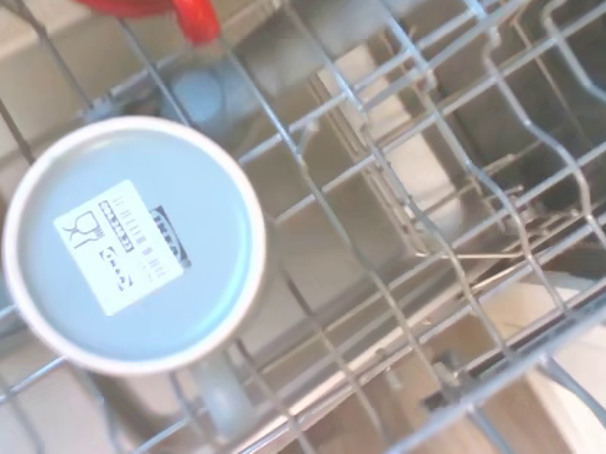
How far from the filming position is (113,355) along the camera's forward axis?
25.1cm

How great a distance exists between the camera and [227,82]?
1.205ft

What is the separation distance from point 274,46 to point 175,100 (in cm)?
4.9

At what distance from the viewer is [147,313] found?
253mm

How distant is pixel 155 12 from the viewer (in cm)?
35.7

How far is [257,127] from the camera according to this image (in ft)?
1.278

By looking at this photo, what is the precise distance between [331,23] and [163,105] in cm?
8.1

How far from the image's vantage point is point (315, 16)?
372 millimetres

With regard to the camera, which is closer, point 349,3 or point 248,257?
point 248,257

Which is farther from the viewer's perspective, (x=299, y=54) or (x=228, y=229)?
(x=299, y=54)

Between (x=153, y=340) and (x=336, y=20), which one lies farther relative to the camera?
(x=336, y=20)

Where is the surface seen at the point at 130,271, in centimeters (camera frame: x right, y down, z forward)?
(-5.1, 1.3, 25.3)

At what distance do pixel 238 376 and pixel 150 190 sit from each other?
81 mm

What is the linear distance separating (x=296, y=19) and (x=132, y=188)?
0.148 metres

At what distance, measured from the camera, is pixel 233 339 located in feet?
0.855

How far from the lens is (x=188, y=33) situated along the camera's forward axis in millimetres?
319

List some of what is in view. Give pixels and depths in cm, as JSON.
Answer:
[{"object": "mug", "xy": [133, 242], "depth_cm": 25.4}]

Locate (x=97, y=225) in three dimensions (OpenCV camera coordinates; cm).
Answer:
(-6.0, 0.0, 25.3)
